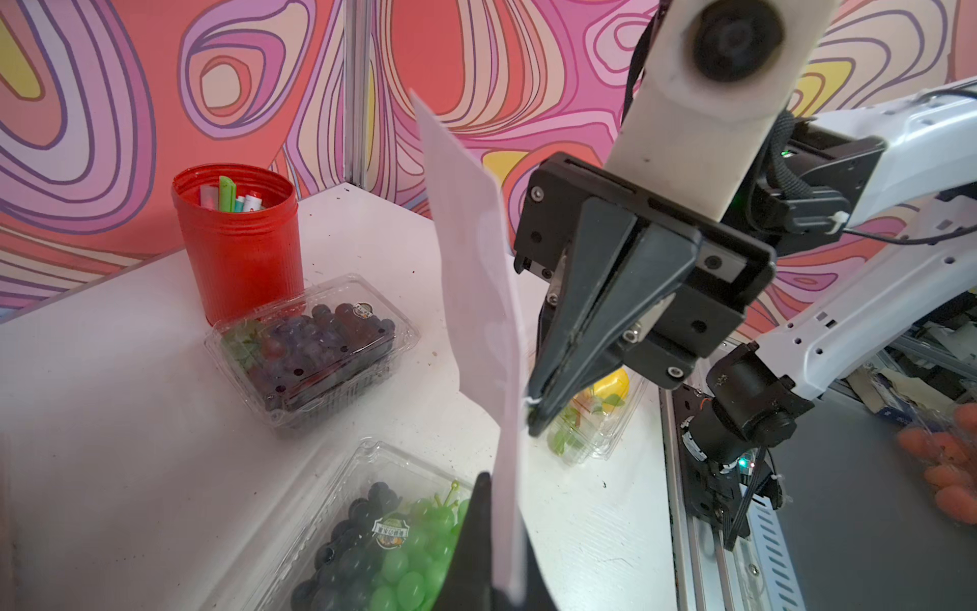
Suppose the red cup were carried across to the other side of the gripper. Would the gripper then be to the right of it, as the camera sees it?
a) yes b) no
b
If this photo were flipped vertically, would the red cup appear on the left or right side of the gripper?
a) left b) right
a
